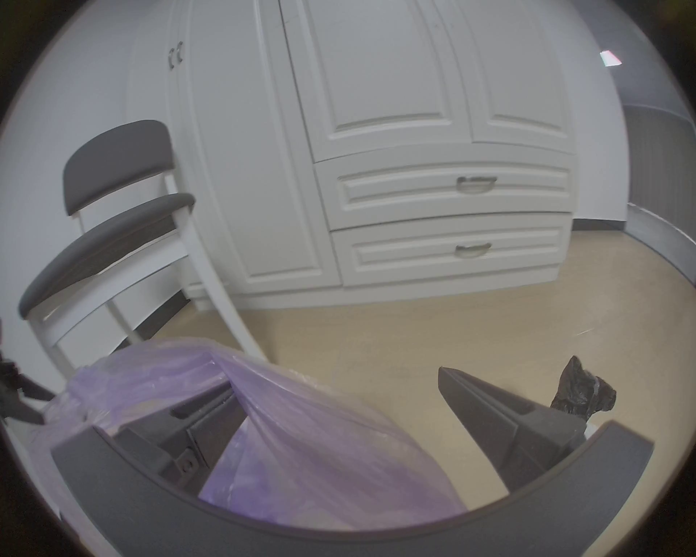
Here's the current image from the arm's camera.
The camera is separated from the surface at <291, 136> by 15.4 inches.
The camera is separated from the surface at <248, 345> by 13.8 inches.
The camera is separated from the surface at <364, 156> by 15.7 inches.
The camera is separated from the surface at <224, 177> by 17.9 inches.
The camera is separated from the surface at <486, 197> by 15.6 inches.
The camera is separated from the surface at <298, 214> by 19.5 inches.
